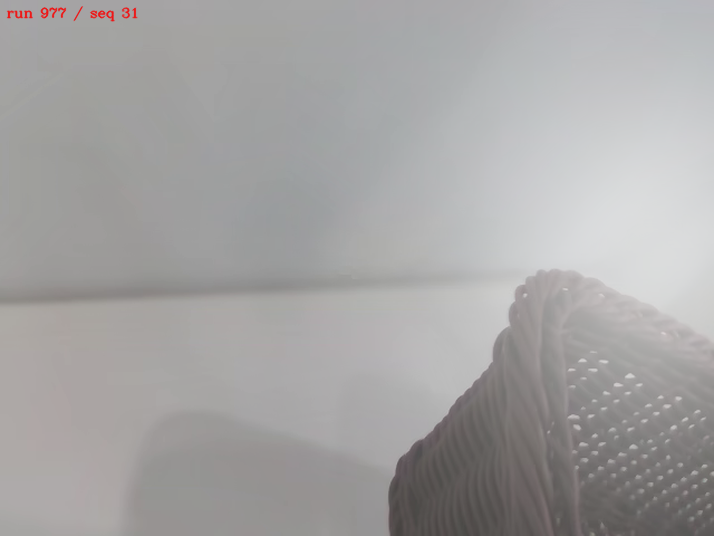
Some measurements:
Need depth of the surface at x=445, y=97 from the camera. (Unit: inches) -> 16.0 inches.
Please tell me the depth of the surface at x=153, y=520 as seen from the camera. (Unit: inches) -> 12.3 inches.
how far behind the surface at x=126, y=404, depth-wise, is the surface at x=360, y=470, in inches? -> 2.4 inches.
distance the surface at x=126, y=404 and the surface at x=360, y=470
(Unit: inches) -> 5.7 inches.
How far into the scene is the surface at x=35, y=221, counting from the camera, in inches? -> 13.0 inches.
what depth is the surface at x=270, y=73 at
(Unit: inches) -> 13.0 inches.
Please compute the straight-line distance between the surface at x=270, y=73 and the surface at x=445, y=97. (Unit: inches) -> 4.8 inches.
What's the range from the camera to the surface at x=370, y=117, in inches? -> 15.3 inches.
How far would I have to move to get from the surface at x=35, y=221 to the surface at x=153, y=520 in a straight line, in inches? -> 6.0 inches.
